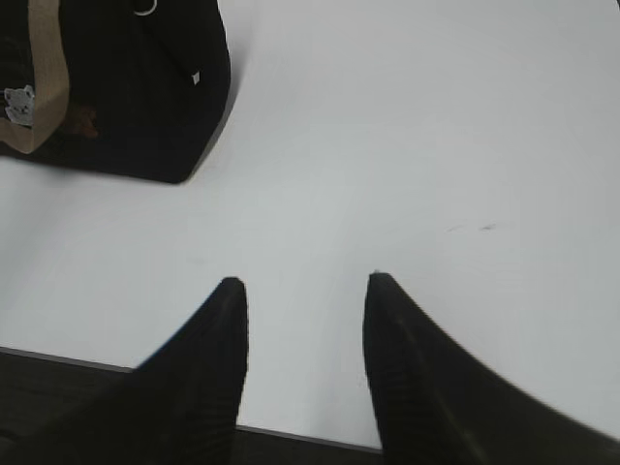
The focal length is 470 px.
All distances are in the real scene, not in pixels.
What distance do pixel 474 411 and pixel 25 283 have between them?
35.8cm

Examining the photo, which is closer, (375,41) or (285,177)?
(285,177)

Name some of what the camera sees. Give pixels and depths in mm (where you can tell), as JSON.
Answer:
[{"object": "silver key ring", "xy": [146, 9]}, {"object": "bag", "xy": [127, 97], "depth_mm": 350}]

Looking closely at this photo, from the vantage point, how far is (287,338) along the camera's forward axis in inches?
12.38

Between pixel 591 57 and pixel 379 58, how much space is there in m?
0.199

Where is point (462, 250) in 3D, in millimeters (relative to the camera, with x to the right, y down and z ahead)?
(109, 26, 346)

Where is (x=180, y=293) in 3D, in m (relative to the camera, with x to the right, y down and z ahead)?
(-0.092, 0.055, 0.335)

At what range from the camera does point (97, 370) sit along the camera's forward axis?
306mm

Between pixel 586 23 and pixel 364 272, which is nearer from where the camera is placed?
pixel 364 272

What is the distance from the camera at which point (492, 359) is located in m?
0.303

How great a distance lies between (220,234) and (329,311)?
102 mm

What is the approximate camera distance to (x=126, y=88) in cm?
34.4

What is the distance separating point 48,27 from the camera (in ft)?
0.961

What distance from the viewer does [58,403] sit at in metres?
0.294

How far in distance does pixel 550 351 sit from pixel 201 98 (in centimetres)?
31.4

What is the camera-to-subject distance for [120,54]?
1.067ft

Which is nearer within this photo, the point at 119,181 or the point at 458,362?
the point at 458,362

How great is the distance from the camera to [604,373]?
296mm
